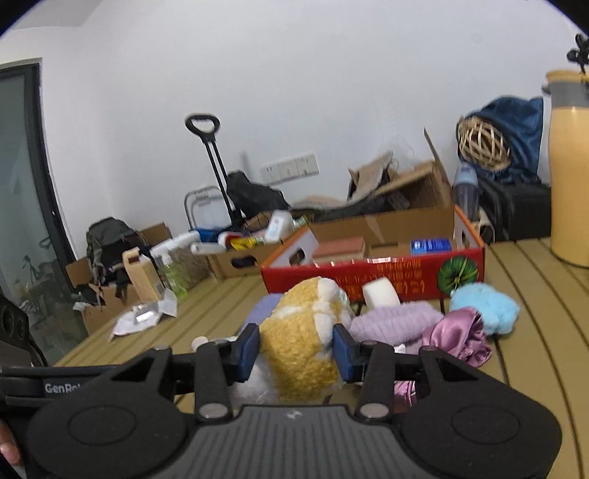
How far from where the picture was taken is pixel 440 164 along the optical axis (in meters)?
0.652

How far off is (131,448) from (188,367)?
1.93 inches

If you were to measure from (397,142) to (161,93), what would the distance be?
4.078 ft

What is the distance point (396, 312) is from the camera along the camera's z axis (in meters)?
0.270

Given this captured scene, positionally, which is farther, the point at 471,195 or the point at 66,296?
the point at 66,296

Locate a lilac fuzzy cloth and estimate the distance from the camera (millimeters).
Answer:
(394, 324), 254 millimeters

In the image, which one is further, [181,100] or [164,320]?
[181,100]

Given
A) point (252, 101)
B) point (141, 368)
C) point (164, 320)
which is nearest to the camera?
point (141, 368)

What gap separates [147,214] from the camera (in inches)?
60.59

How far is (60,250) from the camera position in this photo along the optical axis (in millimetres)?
1359

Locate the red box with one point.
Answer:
(368, 277)

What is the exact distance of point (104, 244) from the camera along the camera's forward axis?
1348mm

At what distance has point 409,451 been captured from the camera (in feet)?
0.138

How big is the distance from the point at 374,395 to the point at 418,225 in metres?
0.521

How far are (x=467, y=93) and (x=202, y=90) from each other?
1179 millimetres

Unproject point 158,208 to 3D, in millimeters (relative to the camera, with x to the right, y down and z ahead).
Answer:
(-826, -347, 1481)

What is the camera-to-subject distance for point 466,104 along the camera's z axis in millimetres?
745

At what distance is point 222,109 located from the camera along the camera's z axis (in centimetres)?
110.6

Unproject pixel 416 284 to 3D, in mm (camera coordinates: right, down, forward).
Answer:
(160, 25, 341)
